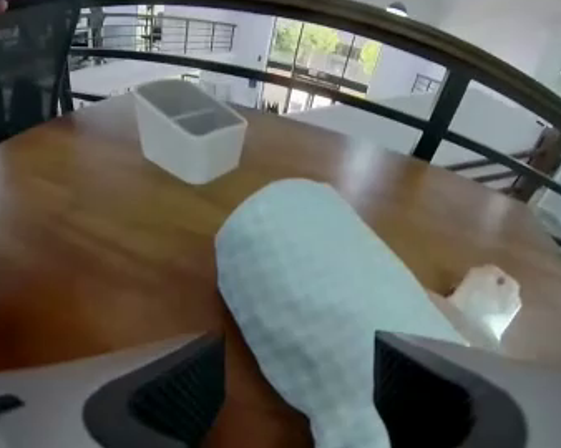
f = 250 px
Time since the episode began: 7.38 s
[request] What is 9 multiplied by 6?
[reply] 54
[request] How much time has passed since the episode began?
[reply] 7.38 s
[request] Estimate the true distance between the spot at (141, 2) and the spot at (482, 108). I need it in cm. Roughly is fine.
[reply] 237
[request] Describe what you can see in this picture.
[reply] A light blue, checked cloth-like item lies on a brown wooden table between two dark gripper fingers, with a white divided container and a small pale object nearby and a railing in the background.
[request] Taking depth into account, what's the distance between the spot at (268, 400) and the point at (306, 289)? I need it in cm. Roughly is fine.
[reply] 7
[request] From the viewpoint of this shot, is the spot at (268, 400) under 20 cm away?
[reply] yes
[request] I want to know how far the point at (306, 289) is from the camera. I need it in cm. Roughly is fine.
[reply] 13
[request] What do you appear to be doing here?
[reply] Handling a light blue cloth-like item
